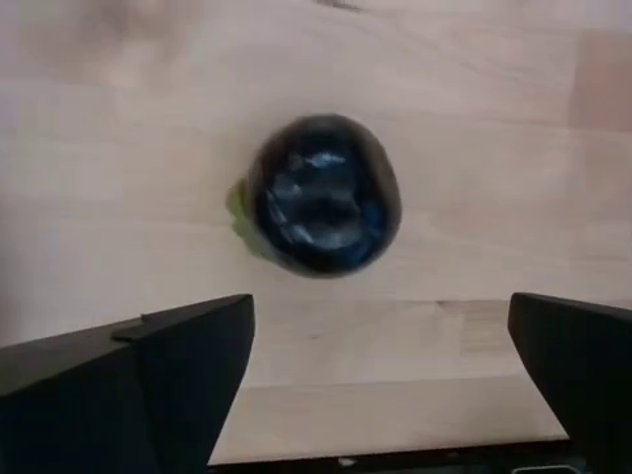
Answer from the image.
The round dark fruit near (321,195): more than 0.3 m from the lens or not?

no

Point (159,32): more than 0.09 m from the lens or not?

yes

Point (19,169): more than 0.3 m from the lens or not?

no

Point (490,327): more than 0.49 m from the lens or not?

no

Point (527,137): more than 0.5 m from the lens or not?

no

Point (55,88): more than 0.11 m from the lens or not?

yes

